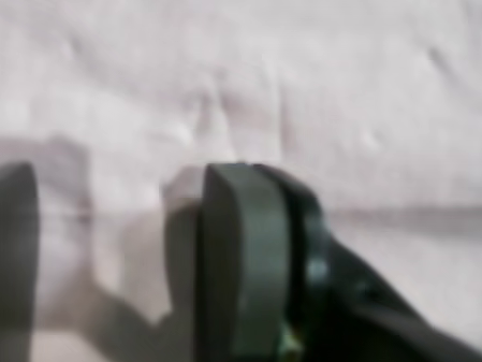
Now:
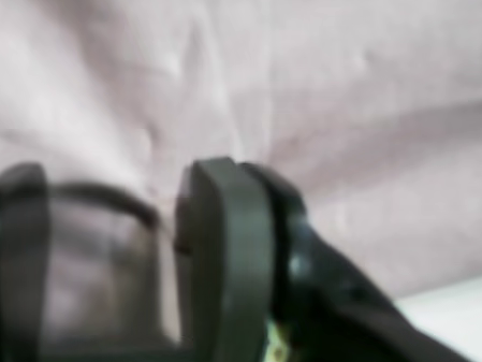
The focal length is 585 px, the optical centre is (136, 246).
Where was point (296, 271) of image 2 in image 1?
on the gripper
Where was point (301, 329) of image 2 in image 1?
on the gripper
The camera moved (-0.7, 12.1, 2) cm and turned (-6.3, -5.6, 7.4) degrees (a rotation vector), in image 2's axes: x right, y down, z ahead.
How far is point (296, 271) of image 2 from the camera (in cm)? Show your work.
In image 1: it moves with the camera, so can't triangulate
Depth: about 8.3 cm
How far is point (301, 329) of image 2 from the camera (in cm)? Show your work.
In image 1: it moves with the camera, so can't triangulate
Depth: about 8.6 cm
